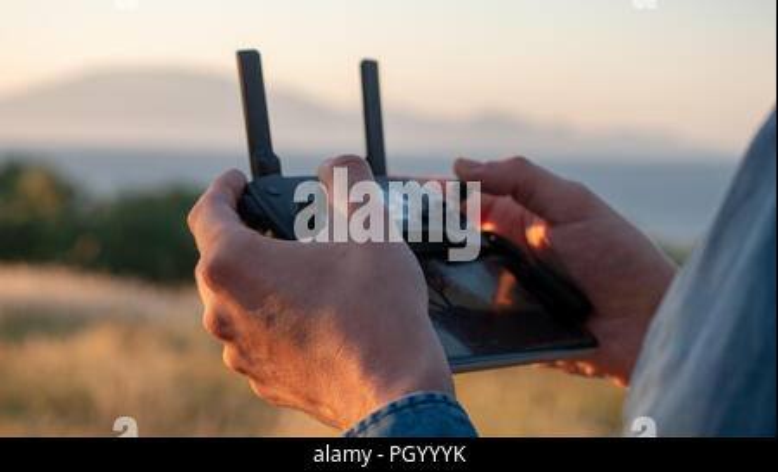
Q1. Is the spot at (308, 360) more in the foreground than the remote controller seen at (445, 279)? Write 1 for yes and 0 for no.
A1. 1

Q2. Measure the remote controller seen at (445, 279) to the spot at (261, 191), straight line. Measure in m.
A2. approx 0.088 m

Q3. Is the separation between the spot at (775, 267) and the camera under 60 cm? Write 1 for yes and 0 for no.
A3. 1

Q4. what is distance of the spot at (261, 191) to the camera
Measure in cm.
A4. 49.8 cm from the camera.

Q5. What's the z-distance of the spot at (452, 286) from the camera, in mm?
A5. It's roughly 529 mm from the lens.

